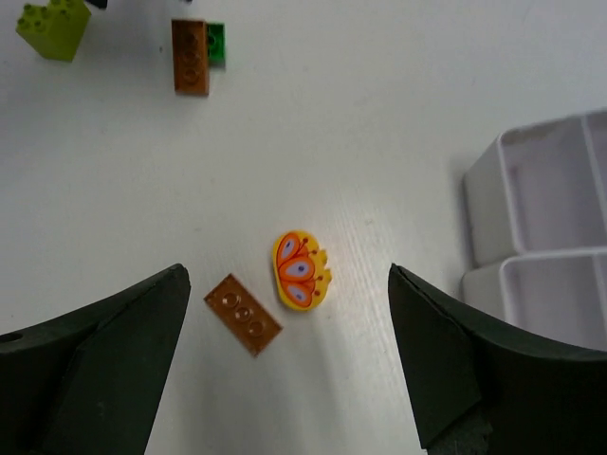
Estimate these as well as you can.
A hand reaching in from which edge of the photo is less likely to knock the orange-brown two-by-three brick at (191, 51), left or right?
right
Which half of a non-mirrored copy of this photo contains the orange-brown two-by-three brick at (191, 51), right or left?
left
